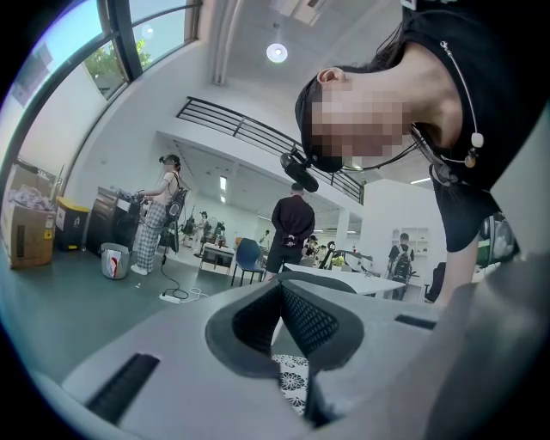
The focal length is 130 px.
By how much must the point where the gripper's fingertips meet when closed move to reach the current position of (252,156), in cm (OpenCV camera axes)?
(-53.7, -138.9, 253.0)

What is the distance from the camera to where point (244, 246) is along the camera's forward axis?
2077mm

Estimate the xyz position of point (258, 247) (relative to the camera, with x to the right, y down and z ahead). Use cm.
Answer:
(-31.9, 52.3, 221.1)

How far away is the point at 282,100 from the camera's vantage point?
320.3 centimetres

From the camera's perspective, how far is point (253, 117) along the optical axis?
111.49 inches

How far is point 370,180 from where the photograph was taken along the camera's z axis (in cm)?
439.7

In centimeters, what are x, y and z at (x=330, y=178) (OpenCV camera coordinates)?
(165.2, -122.1, 371.1)

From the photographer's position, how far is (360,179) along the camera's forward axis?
4.414m

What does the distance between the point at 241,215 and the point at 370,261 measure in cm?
459.4

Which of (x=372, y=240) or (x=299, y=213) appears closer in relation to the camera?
(x=299, y=213)

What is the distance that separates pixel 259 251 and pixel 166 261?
1845mm

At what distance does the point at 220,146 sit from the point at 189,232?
329.8 cm

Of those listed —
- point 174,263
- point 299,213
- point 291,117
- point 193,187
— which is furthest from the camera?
point 193,187

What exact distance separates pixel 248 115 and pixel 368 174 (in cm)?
488.1

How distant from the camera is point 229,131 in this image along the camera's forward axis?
2.602 m

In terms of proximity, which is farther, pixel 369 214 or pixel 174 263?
pixel 369 214

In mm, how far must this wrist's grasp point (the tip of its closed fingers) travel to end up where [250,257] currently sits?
2087

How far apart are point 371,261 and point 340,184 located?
2548mm

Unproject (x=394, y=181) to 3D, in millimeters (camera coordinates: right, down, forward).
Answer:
(3684, -1141, 3159)

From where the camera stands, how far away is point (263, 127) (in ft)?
9.620

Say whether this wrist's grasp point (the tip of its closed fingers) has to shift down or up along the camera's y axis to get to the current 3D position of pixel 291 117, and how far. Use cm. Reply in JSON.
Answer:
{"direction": "up", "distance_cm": 308.0}

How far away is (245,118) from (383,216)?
15.415ft

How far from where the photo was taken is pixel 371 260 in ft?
10.023

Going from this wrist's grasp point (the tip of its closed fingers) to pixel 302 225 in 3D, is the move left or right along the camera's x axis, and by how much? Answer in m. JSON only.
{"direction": "right", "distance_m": 0.299}

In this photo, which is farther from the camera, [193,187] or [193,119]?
[193,187]

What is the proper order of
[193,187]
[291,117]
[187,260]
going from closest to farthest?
[187,260] < [291,117] < [193,187]

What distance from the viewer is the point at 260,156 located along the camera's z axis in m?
2.720
